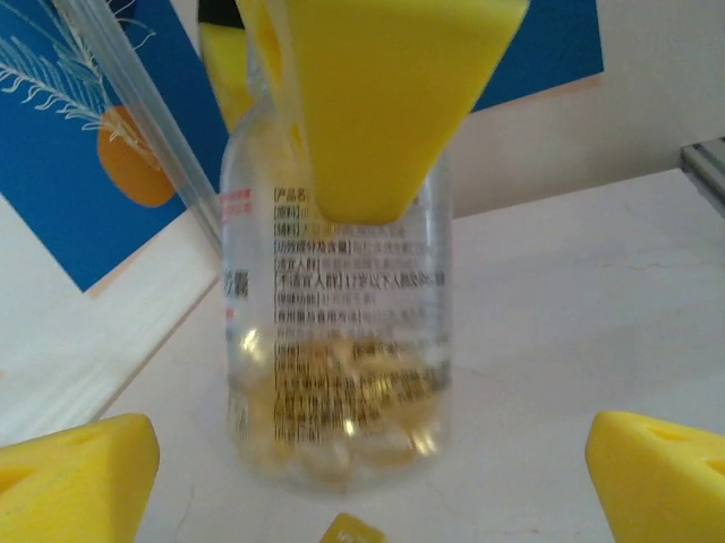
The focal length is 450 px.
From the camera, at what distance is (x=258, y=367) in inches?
3.05

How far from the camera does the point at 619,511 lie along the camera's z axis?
0.083 m

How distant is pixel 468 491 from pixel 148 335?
1.761ft

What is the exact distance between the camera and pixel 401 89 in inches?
2.40

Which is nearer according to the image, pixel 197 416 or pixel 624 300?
pixel 624 300

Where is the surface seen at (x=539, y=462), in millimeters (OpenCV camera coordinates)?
(117, 127, 294)

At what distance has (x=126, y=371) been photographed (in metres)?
0.616

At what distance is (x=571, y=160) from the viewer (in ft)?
2.018

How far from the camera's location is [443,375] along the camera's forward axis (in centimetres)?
8.7

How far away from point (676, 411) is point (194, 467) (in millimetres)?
395

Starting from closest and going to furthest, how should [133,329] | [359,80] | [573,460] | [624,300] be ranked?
[359,80] → [573,460] → [624,300] → [133,329]

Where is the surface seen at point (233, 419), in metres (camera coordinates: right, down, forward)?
(-0.024, 0.027, 0.082)

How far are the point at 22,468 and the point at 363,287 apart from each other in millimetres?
63

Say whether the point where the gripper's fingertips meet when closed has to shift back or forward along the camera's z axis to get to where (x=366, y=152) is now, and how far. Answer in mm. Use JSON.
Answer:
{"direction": "back", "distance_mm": 26}

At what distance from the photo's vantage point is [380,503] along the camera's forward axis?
313 millimetres

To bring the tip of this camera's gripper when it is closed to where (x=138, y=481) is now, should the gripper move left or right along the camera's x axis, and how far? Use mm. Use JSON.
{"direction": "left", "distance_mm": 47}

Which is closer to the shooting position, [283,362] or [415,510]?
[283,362]

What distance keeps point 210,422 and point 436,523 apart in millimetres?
272

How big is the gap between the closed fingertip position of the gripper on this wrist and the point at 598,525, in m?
0.232

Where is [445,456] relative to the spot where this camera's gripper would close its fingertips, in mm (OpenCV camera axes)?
(59, 101, 231)

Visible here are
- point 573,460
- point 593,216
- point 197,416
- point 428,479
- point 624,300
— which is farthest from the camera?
point 593,216

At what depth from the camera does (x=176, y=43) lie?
26.33 inches

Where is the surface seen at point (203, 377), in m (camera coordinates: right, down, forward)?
(-0.195, 0.130, 0.542)

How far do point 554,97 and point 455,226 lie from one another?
20.9cm

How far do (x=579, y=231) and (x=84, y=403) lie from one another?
24.97 inches

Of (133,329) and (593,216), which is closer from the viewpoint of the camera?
(593,216)

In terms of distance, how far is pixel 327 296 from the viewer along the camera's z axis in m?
0.076
